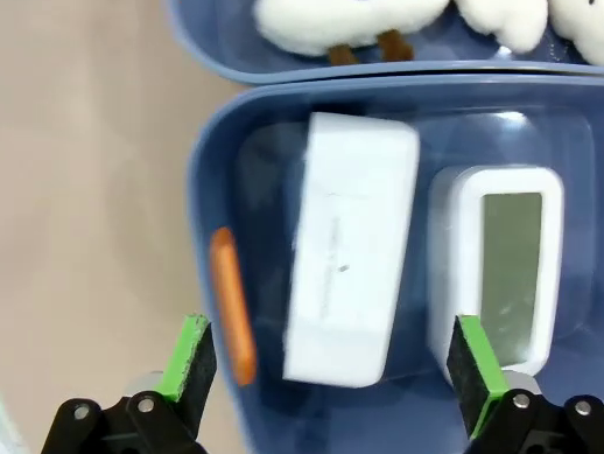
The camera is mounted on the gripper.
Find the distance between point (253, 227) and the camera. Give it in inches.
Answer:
10.1 inches
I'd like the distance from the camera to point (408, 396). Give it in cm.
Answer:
26.2 centimeters
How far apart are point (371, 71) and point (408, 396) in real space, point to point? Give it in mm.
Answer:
206 millimeters
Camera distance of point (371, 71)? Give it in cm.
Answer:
16.4 centimeters
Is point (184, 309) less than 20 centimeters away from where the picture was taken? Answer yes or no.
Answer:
No
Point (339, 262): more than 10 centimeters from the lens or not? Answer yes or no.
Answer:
Yes
